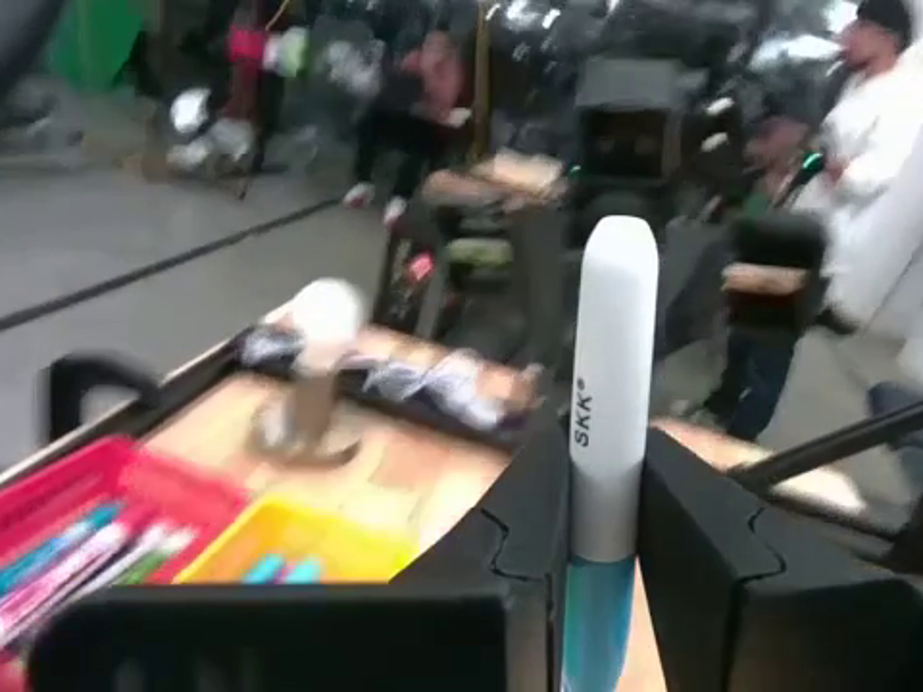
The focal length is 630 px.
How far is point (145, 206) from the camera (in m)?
3.355
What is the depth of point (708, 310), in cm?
28.8
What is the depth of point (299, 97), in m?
4.054
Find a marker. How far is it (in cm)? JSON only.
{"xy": [616, 310], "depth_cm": 8.4}
